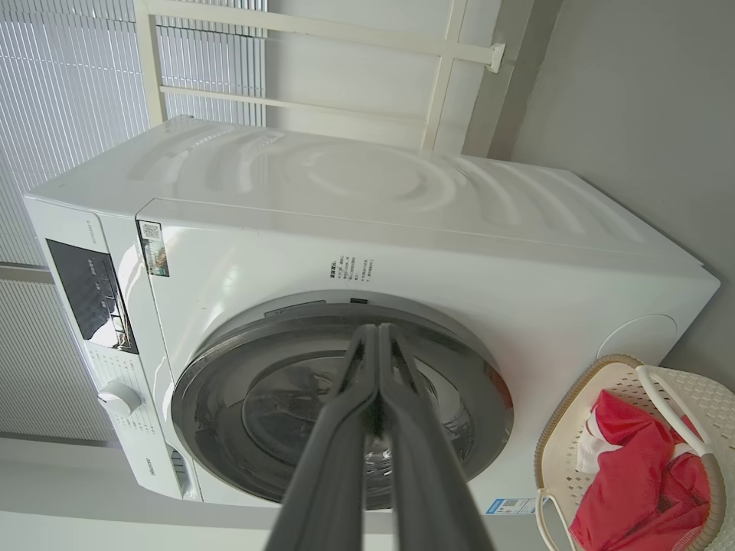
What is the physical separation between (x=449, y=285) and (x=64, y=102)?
126.5 cm

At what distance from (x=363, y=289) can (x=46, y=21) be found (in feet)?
3.98

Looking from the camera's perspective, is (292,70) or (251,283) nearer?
(251,283)

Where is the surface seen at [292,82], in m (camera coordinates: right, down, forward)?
(-0.222, -0.573, 1.092)

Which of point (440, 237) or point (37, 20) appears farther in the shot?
point (37, 20)

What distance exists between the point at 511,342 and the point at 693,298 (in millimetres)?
213

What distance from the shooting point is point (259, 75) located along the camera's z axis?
3.481 feet

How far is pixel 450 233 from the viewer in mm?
425

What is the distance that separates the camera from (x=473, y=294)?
1.395 feet

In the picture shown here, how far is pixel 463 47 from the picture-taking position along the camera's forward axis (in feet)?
3.32

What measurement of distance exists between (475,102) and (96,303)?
3.657ft

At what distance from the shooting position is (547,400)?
0.49 m

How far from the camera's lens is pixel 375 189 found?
498 mm

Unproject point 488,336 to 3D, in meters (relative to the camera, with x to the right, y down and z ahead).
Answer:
(0.146, 0.074, 0.452)

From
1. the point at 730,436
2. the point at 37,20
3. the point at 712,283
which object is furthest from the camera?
the point at 37,20

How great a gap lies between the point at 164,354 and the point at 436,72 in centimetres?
103.2

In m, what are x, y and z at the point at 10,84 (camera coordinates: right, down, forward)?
(-1.024, -0.549, 1.007)

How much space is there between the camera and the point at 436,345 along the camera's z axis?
15.80 inches

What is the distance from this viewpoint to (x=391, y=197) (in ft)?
1.59

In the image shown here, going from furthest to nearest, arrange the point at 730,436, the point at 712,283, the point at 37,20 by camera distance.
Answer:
the point at 37,20
the point at 712,283
the point at 730,436

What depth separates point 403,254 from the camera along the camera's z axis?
39.9 centimetres

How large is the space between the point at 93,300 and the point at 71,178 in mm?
141
